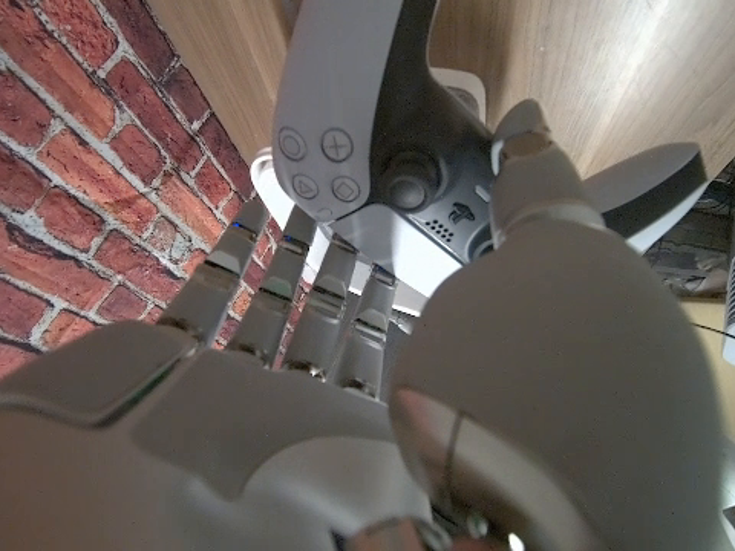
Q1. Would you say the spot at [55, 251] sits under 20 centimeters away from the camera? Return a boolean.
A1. False

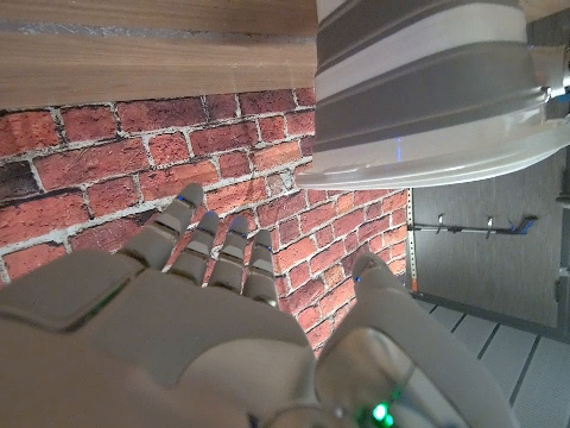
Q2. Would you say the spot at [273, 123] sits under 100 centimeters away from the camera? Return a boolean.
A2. True

